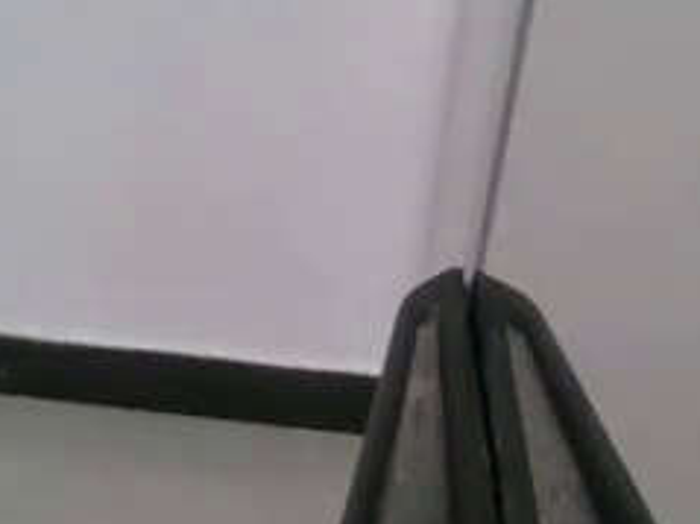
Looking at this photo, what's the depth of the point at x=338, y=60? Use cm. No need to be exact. From where the picture was taken, the point at x=338, y=60 is about 57cm away.
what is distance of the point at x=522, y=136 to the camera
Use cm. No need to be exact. Measured from the camera, the point at x=522, y=136 is 36cm away.
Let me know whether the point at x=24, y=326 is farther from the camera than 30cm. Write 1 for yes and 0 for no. 1
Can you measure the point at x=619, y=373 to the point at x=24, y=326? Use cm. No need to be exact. distance from the point at x=619, y=373 to the point at x=24, y=326 is roughly 43cm
